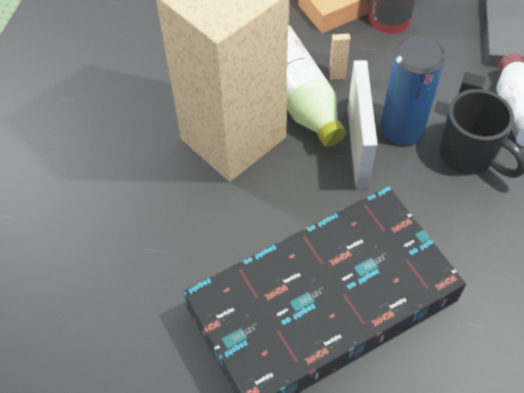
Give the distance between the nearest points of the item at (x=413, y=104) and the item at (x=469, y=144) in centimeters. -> 1.9
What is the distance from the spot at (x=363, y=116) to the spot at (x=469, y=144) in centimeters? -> 12.1
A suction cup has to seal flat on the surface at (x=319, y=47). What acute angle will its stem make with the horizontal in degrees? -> 90
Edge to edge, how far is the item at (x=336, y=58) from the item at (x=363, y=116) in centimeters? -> 4.9
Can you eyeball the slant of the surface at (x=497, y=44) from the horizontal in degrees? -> 0
